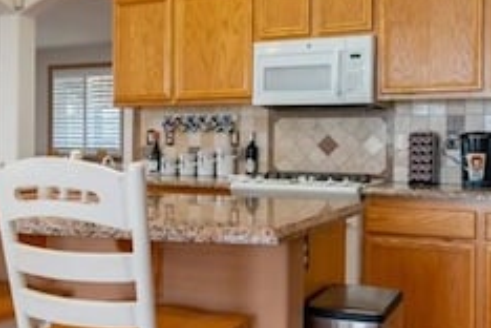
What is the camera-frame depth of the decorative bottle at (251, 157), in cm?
454.9
